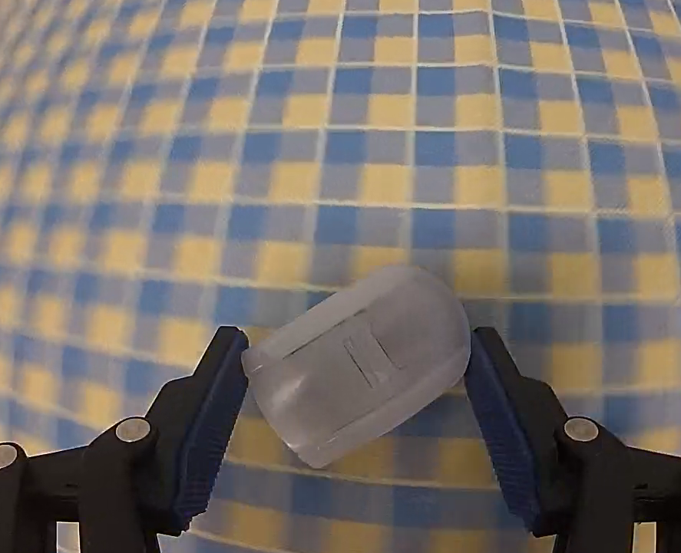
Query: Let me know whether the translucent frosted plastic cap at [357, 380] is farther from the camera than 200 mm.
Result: Nope.
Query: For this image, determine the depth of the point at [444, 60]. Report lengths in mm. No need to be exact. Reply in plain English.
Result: That's 153 mm.
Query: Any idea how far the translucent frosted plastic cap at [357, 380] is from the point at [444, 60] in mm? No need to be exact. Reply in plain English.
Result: About 114 mm apart.
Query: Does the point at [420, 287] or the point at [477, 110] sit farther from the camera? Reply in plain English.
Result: That's the point at [477, 110].
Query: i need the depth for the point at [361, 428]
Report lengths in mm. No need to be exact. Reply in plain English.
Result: 115 mm from the camera.
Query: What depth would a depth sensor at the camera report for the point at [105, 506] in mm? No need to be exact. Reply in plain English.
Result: I'd say 61 mm.
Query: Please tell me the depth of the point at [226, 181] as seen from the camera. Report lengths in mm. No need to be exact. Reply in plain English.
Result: It's 155 mm away.
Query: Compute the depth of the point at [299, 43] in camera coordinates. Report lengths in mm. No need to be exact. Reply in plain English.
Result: Roughly 165 mm from the viewpoint.
